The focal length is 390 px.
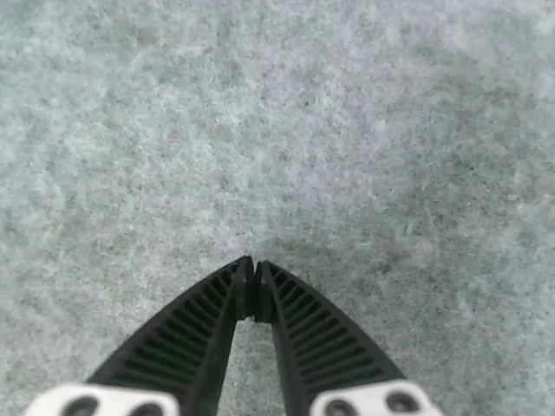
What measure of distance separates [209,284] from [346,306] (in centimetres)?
5.4

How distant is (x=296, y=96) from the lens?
5.70 inches

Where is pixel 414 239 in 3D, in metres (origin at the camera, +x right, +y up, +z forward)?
(0.051, -0.013, 0.143)

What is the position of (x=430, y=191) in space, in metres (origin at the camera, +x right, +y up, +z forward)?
(0.058, 0.004, 0.145)

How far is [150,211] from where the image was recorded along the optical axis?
5.41 inches

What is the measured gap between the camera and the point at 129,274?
13.4 centimetres

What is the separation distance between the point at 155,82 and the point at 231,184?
0.149 ft

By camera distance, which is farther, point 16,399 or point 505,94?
point 505,94

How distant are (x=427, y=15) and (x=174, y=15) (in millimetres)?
95

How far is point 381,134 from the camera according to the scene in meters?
0.146

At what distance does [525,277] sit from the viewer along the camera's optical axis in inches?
5.70

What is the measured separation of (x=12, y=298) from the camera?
0.131 meters

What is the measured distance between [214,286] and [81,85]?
0.087 meters

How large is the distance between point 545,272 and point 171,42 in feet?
0.528

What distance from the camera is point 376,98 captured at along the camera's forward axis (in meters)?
0.147

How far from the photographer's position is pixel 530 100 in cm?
15.1

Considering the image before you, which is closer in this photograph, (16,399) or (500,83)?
(16,399)

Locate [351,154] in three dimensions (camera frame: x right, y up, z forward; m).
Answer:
(0.029, 0.018, 0.144)

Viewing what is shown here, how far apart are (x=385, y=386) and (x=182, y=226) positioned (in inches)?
3.40

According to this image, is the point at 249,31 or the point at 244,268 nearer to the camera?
the point at 244,268

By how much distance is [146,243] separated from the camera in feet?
0.446
